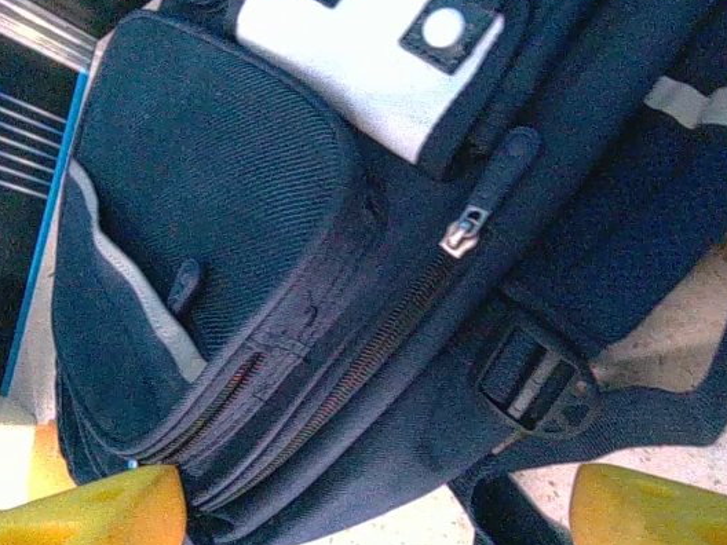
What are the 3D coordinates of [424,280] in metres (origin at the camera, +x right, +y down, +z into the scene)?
(0.020, 0.003, 0.177)

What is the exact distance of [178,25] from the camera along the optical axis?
25.1cm

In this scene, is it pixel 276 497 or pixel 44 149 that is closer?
pixel 276 497

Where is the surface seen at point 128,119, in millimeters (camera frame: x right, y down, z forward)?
(-118, -77, 273)

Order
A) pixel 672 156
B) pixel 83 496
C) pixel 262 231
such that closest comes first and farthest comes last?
pixel 83 496 → pixel 672 156 → pixel 262 231

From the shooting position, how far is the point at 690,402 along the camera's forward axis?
0.156 meters

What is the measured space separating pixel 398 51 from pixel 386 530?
0.200 metres

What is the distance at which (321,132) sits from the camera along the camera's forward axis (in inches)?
7.10

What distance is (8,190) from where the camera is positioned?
0.701m

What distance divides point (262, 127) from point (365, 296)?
7.3cm

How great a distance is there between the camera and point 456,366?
0.183 meters

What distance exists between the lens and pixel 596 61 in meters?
0.169

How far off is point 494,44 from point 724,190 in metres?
0.082

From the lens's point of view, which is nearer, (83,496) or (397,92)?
(83,496)

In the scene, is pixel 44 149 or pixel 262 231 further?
pixel 44 149

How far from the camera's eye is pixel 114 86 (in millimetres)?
294

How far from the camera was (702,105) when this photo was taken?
160 mm

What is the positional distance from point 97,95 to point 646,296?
303mm

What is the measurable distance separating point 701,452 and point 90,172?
12.10 inches

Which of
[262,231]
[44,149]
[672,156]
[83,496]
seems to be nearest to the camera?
[83,496]

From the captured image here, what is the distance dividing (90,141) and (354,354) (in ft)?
0.717

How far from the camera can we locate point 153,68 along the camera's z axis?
26.3cm

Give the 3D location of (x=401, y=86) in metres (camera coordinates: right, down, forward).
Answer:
(0.013, -0.065, 0.189)
